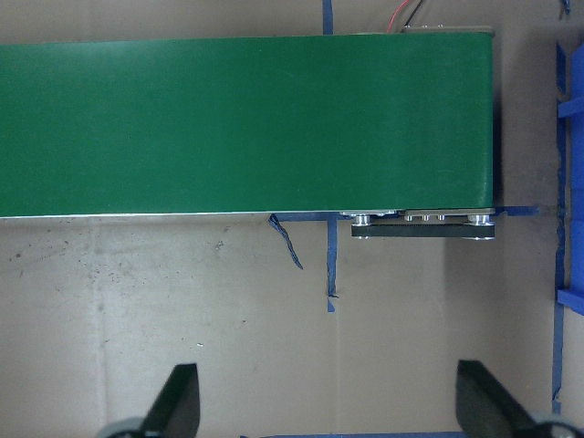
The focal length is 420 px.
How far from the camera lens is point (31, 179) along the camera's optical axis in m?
0.371

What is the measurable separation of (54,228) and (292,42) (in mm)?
308

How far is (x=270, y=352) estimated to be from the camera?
45.1 centimetres

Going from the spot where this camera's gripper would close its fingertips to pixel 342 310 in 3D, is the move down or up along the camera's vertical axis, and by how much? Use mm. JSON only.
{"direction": "down", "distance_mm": 39}

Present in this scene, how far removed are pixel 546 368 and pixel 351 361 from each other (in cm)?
20.7

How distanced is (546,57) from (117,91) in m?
0.417

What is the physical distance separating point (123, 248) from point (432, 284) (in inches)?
12.84

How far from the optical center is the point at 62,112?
368mm

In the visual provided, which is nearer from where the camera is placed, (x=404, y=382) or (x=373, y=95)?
(x=373, y=95)

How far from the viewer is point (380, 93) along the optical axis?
365 millimetres

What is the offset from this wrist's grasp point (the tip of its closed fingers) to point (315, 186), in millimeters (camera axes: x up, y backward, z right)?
(86, -209, 7)

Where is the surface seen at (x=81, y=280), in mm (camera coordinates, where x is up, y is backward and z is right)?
(-65, -447, -224)

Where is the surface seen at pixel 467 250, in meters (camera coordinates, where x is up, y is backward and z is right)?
(-0.033, -0.442, 0.181)

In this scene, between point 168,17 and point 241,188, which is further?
point 168,17

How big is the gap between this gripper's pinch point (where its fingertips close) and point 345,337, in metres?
0.299

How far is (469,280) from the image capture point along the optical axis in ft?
1.456

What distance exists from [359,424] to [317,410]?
4.9 cm

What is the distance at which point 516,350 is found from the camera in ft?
1.469

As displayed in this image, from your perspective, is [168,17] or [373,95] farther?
[168,17]

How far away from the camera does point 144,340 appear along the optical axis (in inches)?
17.75

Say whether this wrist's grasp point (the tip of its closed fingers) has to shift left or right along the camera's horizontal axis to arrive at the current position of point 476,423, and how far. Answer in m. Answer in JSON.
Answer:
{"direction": "right", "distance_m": 0.044}

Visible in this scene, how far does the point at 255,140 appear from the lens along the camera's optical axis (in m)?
0.368

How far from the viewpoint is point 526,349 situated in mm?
447

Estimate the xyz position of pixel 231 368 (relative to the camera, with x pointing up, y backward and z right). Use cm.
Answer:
(-15.9, -45.2, -6.7)

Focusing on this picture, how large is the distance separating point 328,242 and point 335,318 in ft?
0.264
